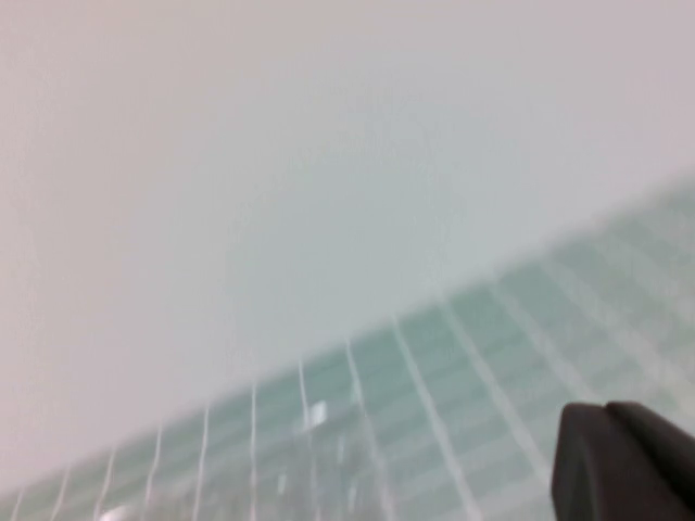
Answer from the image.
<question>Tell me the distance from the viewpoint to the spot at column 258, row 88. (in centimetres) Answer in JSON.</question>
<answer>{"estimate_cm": 51.9}</answer>
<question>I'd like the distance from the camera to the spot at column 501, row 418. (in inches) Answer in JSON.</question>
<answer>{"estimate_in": 17.5}</answer>
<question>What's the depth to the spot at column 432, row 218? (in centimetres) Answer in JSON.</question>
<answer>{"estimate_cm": 57.8}</answer>
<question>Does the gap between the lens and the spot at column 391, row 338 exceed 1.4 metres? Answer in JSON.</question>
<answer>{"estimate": false}</answer>
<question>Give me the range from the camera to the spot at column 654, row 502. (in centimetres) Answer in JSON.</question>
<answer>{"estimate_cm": 8.3}</answer>
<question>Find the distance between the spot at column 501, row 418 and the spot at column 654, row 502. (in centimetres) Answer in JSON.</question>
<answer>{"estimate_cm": 37.4}</answer>
